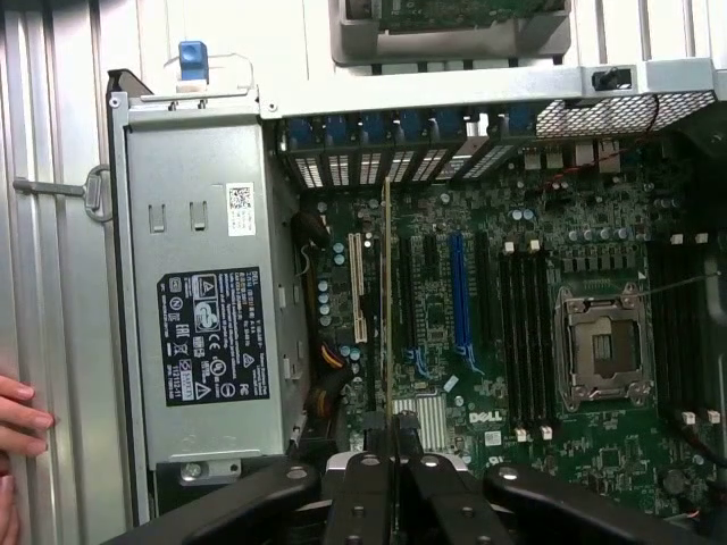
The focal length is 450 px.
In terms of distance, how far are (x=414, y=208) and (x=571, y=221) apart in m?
0.13

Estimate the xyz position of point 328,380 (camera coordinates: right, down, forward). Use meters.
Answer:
(-0.022, 0.068, 0.297)

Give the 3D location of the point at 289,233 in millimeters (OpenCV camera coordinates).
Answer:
(-48, -30, 295)

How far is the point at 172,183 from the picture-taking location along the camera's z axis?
21.5cm

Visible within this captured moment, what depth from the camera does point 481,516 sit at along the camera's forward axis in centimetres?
8.1

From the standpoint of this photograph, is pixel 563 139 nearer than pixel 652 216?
Yes

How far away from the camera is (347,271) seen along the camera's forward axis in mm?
358

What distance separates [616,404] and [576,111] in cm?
23.7

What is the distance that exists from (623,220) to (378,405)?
252 mm

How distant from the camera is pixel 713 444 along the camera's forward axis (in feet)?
1.20

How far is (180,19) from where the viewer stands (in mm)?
382

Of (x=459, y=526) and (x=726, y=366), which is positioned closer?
(x=459, y=526)

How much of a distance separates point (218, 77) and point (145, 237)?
9.5cm

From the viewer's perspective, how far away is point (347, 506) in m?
0.08

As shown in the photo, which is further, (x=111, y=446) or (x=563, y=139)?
(x=111, y=446)

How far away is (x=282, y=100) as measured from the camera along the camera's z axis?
0.21m

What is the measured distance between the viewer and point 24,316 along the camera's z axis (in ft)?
1.22

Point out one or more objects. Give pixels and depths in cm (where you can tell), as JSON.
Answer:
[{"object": "ram", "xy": [387, 295]}, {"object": "motherboard", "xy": [569, 227], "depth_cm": 36.5}]
